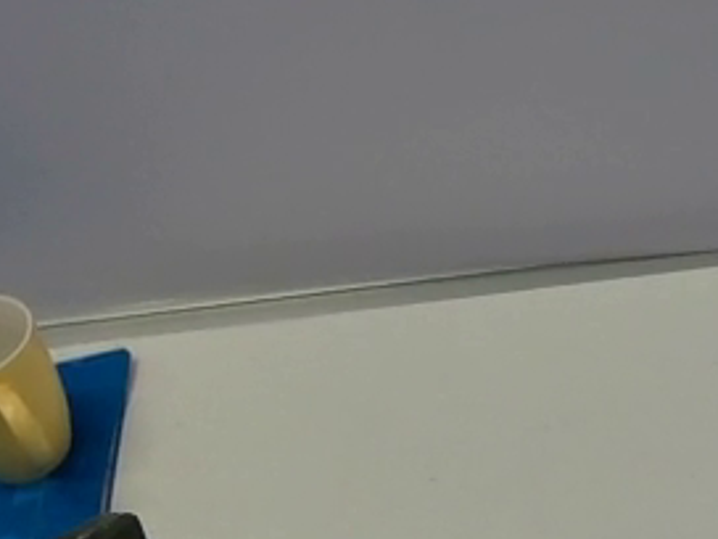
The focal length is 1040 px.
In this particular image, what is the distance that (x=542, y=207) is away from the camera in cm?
74.7

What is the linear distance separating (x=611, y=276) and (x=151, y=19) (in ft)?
1.18

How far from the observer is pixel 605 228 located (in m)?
0.76

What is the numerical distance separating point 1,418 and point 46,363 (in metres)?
0.04

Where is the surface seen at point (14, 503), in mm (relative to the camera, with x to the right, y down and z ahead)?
(-213, 146, 652)

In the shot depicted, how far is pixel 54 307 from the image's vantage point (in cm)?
78.9

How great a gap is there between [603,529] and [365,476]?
0.487ft

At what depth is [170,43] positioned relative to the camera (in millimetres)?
659

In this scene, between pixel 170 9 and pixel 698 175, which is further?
pixel 698 175

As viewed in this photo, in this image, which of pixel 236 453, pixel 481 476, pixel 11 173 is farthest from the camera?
pixel 11 173

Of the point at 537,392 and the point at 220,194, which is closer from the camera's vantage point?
the point at 537,392

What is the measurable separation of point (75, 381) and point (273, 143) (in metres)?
0.21

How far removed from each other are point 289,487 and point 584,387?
0.654 ft

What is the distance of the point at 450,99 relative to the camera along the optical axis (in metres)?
0.69

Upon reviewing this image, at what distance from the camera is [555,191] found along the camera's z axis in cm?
73.8

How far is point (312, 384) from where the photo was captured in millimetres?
701

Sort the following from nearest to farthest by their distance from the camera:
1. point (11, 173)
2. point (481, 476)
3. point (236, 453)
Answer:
point (481, 476) < point (236, 453) < point (11, 173)

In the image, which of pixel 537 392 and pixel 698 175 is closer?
pixel 537 392

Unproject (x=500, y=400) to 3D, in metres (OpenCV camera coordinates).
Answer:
(0.092, 0.085, 0.664)

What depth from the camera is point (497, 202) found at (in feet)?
2.44

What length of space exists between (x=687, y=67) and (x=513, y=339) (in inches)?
8.33

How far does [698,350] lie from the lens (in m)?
0.67

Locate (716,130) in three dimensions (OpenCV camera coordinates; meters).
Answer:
(0.247, -0.095, 0.711)
